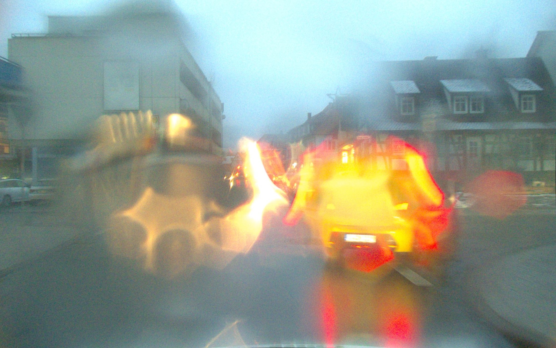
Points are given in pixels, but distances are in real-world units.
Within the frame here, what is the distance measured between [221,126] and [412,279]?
64.2m

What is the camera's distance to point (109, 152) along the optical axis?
35759 mm

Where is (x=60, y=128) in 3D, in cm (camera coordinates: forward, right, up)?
(3574, -1694, 311)

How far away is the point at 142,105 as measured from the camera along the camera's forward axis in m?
35.8

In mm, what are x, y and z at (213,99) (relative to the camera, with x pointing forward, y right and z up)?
(54800, -8090, 7994)

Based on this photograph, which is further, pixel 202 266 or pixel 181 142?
pixel 181 142

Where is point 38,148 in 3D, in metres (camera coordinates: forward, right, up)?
(35.69, -18.61, 1.68)

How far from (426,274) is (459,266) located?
97cm

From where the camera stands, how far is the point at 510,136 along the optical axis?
2837 cm

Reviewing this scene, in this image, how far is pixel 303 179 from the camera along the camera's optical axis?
26970 millimetres

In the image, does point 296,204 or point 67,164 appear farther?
point 67,164

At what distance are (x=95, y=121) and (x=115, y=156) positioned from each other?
3.49 metres

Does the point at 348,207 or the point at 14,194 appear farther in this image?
the point at 14,194

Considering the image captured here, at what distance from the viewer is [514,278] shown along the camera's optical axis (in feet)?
21.8

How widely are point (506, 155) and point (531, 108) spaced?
3591 millimetres

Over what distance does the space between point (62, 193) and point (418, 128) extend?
19.4 meters

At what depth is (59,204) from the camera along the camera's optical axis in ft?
85.3

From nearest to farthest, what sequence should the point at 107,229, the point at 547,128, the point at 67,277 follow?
1. the point at 67,277
2. the point at 107,229
3. the point at 547,128

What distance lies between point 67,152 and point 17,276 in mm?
30810

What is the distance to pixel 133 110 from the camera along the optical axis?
117 ft

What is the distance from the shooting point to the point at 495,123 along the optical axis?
28.5 metres

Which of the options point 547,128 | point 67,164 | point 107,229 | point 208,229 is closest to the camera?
point 208,229

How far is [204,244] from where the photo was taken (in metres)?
10.1
